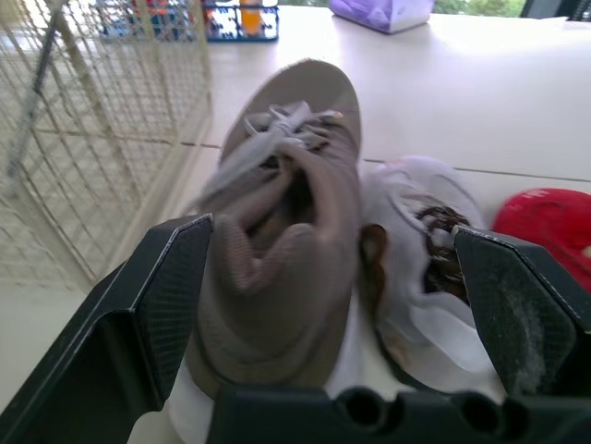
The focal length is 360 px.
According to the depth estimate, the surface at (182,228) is 81 millimetres from the camera.
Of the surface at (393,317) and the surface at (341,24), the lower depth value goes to the surface at (393,317).
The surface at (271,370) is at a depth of 92 millimetres.
